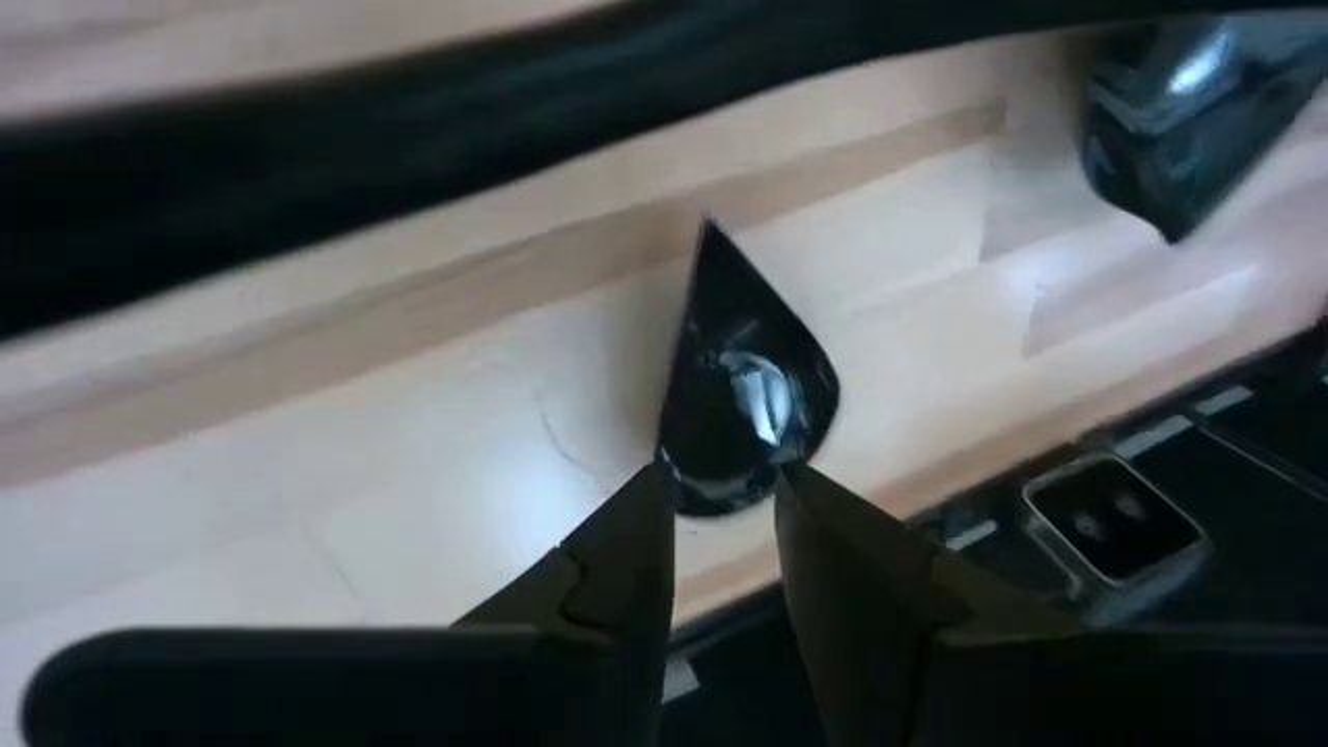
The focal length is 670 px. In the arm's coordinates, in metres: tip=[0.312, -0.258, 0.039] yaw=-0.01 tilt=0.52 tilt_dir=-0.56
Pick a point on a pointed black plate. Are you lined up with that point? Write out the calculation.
Pointed black plate: at (754, 382)
Spot straight below the gripper: (618, 355)
Gap right in the picture ≈ 0.022 m
Gap up in the picture ≈ -0.003 m
Picture right, in the arm's axes = (cos(yaw), sin(yaw)) = (cos(-0.01), sin(-0.01)) = (1.000, -0.010)
Picture up, in the arm's axes = (-sin(yaw), cos(yaw)) = (0.010, 1.000)
Move = gap right × picture right + gap up × picture up = 0.022 × (1.000, -0.010) + (-0.003) × (0.010, 1.000) = (0.022, -0.003) m
Target = tip + move = (0.312, -0.258) + (0.022, -0.003) = (0.334, -0.261) m
Distance to move = √(0.022² + (-0.003)²) = 0.022 m
Lined up (within 0.02 m)? 0.022 ≥ 0.02, so no
